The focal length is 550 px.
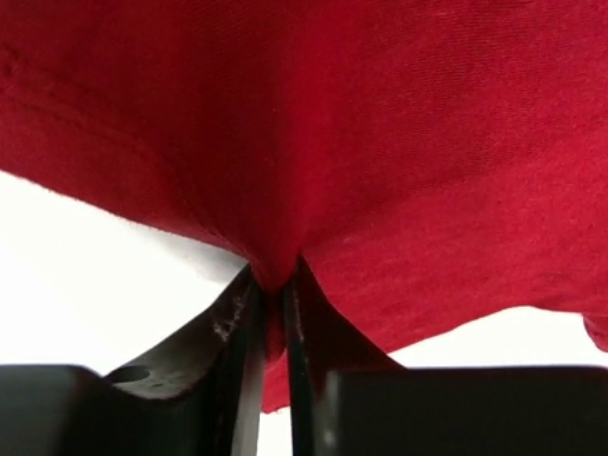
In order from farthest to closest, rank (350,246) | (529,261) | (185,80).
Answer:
(529,261)
(350,246)
(185,80)

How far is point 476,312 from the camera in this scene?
0.188 metres

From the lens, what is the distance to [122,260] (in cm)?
14.1

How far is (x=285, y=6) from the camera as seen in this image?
0.093m

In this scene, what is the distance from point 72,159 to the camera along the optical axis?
0.346ft

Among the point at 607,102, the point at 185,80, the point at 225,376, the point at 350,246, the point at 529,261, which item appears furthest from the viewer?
the point at 529,261

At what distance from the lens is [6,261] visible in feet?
0.434

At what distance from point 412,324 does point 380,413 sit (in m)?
0.157

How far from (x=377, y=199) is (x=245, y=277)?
0.123 ft

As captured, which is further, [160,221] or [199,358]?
[160,221]

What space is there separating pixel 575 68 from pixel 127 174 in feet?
0.319

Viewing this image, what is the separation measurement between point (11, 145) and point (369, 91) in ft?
0.234

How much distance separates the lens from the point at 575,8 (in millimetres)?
105

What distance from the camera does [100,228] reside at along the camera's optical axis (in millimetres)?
130

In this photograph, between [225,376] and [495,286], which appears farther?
[495,286]

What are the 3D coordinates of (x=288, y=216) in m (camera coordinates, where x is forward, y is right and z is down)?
(0.127, -0.004, -0.003)

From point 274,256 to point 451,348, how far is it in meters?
0.119

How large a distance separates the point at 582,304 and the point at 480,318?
3.5cm

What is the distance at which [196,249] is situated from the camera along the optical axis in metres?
0.144

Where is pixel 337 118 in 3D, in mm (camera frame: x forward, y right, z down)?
(117, 7, -24)

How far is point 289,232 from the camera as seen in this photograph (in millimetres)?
131

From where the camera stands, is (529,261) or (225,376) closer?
(225,376)

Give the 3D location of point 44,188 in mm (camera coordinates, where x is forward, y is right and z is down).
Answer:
(110, -53, -8)
